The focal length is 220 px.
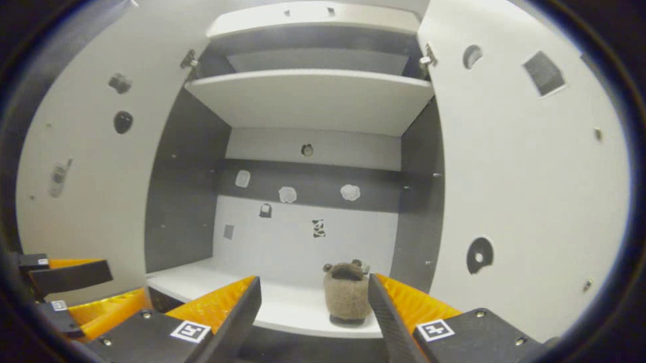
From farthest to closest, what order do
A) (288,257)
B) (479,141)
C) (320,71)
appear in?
(288,257), (320,71), (479,141)

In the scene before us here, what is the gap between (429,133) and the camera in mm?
354

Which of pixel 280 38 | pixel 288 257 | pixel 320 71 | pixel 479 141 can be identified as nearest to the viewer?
pixel 479 141

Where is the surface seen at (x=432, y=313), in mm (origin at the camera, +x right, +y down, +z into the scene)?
(57, 75, 77)

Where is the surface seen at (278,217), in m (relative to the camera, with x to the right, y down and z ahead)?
(-0.118, 0.107, 0.543)

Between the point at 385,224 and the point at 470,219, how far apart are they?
33.8 cm

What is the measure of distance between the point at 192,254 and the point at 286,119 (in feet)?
1.54

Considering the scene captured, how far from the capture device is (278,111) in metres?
0.49

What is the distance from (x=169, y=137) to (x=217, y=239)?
1.168ft

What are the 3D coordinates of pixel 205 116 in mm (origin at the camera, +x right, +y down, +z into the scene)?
(-289, -187, 446)

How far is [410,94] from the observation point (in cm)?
35.6

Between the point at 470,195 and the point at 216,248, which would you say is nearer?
the point at 470,195

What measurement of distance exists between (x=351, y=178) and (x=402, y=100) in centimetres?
26.4

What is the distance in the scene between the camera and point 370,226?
0.52 meters

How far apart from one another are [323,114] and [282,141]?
16.0 cm

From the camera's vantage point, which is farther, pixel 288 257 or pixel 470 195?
pixel 288 257

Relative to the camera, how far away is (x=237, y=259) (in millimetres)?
519

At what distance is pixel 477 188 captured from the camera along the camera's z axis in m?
0.18

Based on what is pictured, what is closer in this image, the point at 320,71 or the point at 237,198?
the point at 320,71

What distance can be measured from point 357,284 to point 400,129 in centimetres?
44.0

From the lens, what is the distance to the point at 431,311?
7.8 centimetres

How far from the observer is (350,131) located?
0.58m

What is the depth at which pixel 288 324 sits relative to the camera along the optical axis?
236 mm
